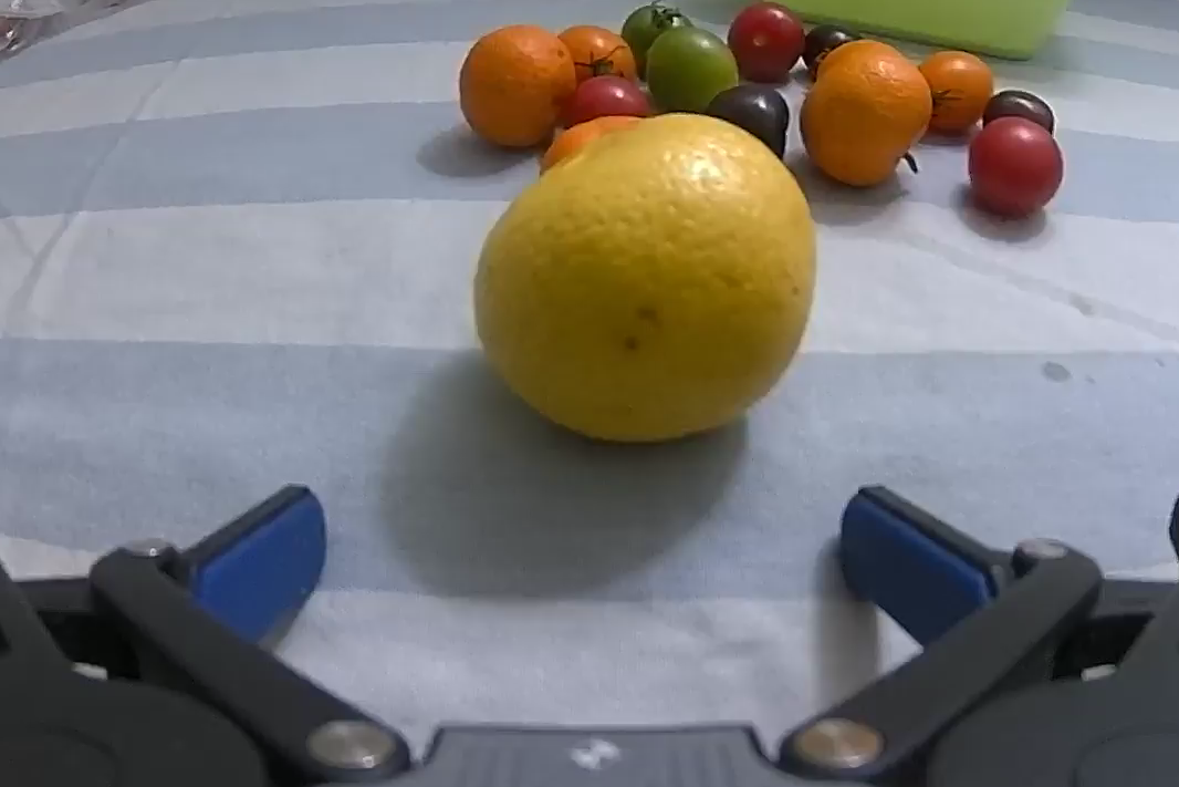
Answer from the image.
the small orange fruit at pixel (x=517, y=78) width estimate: 3.3 cm
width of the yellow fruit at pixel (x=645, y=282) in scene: 6.4 cm
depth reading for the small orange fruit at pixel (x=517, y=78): 23.6 cm
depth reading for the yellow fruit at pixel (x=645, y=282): 13.2 cm
